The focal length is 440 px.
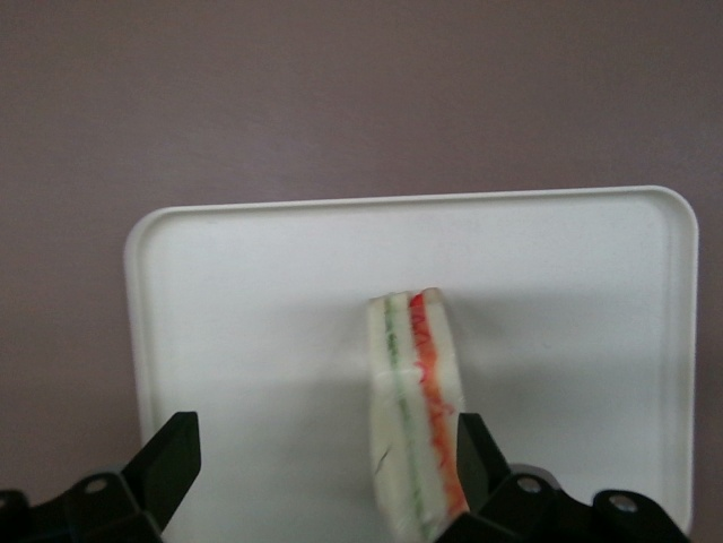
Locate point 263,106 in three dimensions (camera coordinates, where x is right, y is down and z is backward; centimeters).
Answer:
(-6.6, -11.2, -28.8)

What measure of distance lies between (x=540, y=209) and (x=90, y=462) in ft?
1.179

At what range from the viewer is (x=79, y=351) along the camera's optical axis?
11.85 inches

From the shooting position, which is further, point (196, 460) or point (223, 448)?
point (223, 448)

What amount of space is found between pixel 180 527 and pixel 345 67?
0.338 metres

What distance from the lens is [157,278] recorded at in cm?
29.4

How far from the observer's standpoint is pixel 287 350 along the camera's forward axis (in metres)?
0.301

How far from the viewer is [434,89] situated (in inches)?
11.31

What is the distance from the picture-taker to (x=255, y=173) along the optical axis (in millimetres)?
292

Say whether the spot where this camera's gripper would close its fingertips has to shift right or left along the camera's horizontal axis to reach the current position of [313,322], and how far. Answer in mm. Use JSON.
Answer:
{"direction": "left", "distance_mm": 23}

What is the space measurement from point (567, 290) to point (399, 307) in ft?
0.394

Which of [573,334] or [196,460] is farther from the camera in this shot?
[573,334]

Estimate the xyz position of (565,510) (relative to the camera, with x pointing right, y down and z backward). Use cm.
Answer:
(4.6, 5.4, -10.0)

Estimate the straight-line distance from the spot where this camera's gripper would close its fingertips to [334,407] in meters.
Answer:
0.147

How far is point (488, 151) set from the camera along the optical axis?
29.1 centimetres

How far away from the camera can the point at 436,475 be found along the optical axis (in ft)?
0.722

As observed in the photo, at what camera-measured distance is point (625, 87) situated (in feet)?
0.946

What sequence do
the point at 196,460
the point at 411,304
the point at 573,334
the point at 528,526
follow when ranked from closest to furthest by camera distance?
1. the point at 528,526
2. the point at 196,460
3. the point at 411,304
4. the point at 573,334

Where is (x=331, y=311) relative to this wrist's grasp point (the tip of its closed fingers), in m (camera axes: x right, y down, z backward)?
(-0.010, -0.029, -0.136)

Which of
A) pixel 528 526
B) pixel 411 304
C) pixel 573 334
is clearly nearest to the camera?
pixel 528 526

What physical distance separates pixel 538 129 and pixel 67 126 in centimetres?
31.2

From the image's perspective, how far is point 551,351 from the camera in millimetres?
303

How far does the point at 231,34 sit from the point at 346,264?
16.7 centimetres

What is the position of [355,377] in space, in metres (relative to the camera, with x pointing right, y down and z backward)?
(-0.006, 0.069, -0.304)

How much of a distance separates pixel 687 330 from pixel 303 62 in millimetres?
317

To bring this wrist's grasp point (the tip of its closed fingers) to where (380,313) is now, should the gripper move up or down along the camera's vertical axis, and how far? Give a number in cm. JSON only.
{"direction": "up", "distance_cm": 2.9}
